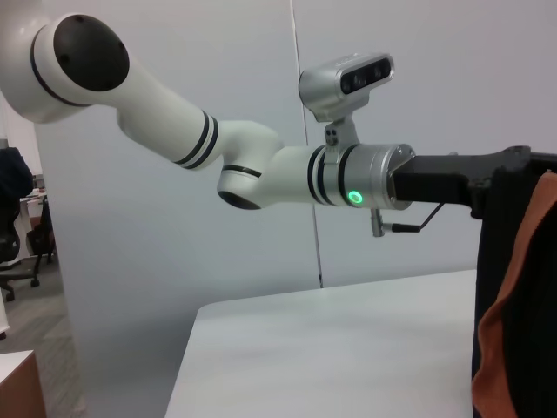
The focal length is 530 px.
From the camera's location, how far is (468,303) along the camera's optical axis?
67.6 cm

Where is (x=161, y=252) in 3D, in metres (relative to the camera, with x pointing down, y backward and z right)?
(0.065, -0.817, -0.190)

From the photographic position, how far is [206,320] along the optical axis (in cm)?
71.3

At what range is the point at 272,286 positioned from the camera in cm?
82.6

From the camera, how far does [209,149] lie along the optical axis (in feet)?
1.740

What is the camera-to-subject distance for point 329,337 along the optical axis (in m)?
0.609

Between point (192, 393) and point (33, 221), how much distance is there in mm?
3223

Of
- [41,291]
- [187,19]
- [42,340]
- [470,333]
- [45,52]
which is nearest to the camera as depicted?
[45,52]

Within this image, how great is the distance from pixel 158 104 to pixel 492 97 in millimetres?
546

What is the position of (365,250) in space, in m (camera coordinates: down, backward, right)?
(0.063, -0.822, 0.126)

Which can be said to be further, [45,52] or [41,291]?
[41,291]

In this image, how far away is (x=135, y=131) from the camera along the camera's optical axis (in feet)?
1.607

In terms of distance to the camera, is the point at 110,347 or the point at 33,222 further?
the point at 33,222

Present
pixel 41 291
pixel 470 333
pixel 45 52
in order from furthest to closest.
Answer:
pixel 41 291
pixel 470 333
pixel 45 52

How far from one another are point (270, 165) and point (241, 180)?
1.35 inches

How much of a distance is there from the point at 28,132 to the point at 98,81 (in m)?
3.085

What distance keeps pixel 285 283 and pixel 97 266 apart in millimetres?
292

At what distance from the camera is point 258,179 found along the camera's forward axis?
21.67 inches

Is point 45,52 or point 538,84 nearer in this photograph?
point 45,52

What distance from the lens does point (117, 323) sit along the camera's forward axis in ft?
2.718

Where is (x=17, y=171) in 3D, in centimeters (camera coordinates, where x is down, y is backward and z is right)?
(-19.5, -270.5, -135.4)

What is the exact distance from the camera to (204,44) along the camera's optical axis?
77.9 cm

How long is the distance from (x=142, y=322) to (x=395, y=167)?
0.536 meters
